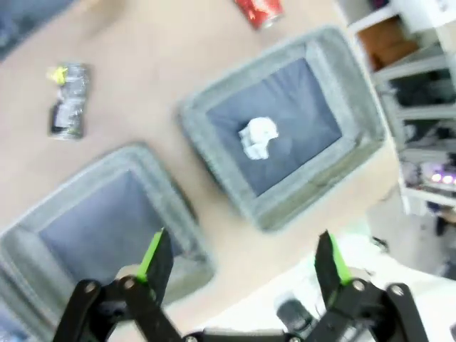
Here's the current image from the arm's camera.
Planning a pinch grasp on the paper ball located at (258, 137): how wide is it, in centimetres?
5.8 centimetres
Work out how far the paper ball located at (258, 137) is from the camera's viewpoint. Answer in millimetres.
353 millimetres
